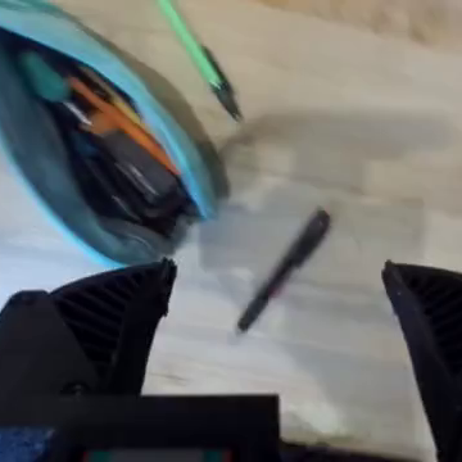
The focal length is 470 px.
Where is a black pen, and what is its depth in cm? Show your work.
Location: (312, 236)
Edge pixels: (242, 332), (327, 214)
Span in pixels = √((327 - 242)² + (332 - 214)²) = 145 px
Actual span ≈ 13.1 cm
Depth = focal length · actual span / span in pixels = 470 · 13.1 / 145 = 42.5 cm
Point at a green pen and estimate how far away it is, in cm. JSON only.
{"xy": [204, 59], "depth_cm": 37.6}
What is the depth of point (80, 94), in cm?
35.2
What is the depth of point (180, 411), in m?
0.102
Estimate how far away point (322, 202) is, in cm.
41.0
